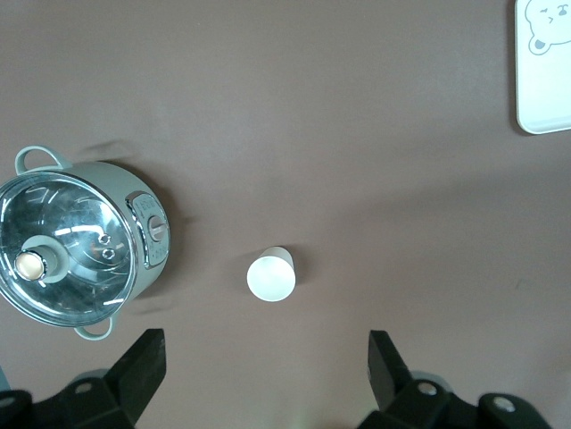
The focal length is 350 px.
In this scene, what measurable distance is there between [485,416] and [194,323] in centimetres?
64.0

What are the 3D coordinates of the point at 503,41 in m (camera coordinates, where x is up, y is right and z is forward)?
(0.268, 0.327, 0.521)

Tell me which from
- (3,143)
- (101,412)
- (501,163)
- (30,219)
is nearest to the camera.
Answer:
(101,412)

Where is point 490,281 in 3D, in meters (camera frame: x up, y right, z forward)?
(-0.112, 0.356, 0.605)

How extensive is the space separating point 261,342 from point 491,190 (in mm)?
492

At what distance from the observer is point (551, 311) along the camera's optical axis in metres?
0.609

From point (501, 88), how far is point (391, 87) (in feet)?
0.560

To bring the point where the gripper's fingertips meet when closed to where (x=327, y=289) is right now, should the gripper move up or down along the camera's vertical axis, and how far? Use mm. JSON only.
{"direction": "down", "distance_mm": 67}

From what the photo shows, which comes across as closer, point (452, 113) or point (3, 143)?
point (452, 113)

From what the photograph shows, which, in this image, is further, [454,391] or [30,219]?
[454,391]

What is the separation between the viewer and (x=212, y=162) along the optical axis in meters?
0.595

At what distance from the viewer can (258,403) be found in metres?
0.699

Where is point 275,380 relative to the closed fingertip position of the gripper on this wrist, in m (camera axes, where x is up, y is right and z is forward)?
(-0.259, -0.016, 0.519)

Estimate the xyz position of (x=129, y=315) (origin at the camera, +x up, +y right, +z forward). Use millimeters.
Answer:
(-190, -311, 675)

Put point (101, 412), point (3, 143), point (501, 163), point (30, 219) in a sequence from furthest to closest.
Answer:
point (3, 143), point (501, 163), point (30, 219), point (101, 412)

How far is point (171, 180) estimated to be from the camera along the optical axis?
1.996 ft

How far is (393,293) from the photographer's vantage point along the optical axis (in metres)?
0.624

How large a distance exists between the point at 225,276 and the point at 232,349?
15.1cm

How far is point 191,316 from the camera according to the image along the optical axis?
2.186ft

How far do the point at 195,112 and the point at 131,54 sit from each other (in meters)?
0.139

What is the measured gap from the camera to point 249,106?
1.870 feet

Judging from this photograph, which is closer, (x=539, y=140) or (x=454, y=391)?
(x=539, y=140)

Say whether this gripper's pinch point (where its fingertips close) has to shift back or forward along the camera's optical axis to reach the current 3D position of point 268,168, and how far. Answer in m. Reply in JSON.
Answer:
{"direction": "forward", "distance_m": 0.427}

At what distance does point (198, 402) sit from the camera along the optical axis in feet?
2.328

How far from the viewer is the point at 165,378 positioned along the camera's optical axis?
0.703 metres

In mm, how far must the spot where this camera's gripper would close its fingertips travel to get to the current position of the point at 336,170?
452

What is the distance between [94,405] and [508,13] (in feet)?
2.193
